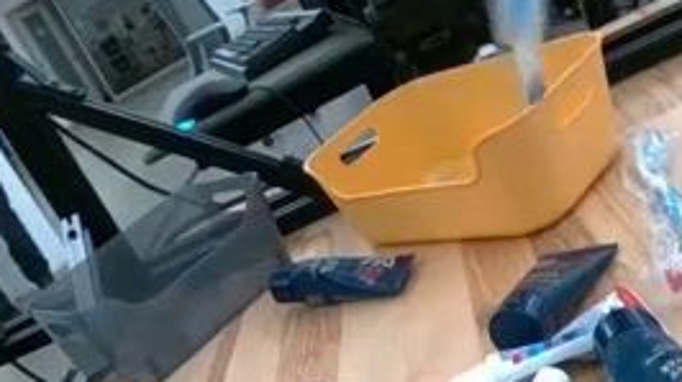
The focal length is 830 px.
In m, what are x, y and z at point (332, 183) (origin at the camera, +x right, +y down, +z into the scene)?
(-0.009, -0.005, 0.658)

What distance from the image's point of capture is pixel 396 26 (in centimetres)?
70.9

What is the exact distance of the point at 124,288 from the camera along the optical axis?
725 mm

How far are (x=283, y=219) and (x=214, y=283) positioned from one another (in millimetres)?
156

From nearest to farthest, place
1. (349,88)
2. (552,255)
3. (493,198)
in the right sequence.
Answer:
(552,255) → (493,198) → (349,88)

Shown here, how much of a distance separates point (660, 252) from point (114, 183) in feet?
1.725

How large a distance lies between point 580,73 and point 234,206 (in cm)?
29.6

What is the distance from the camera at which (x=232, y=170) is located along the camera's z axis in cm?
77.2

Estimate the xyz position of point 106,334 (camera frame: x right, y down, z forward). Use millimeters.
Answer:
(-178, 108, 609)

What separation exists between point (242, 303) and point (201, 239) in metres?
0.078

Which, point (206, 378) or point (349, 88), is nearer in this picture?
point (206, 378)

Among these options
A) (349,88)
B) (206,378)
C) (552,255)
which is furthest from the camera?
(349,88)

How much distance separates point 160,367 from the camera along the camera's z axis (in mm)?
625

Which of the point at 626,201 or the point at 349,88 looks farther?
the point at 349,88

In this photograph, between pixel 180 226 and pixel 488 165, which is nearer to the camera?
pixel 488 165

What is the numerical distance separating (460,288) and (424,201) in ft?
0.229

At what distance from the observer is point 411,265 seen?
0.576 metres

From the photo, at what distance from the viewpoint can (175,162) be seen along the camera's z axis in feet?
2.657

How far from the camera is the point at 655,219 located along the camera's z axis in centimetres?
49.6

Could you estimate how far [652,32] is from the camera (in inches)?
30.18

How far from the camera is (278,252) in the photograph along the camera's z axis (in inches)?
27.45

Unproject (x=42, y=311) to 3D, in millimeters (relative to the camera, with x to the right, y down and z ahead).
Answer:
(-240, 96, 643)

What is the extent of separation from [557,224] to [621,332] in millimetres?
183
